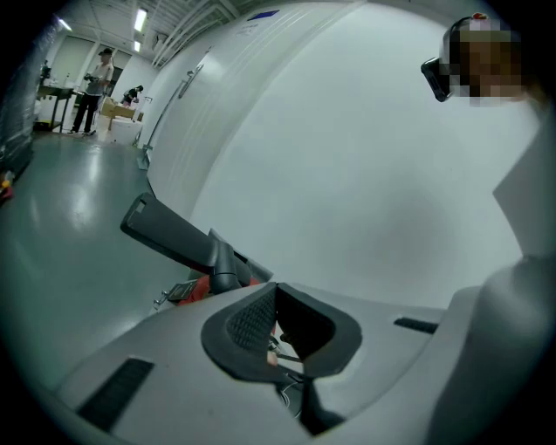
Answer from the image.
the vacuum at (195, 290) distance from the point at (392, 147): 23.9 inches.
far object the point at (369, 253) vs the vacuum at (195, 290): The point at (369, 253).
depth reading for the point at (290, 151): 15.1 inches.
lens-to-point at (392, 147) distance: 10.4 inches.
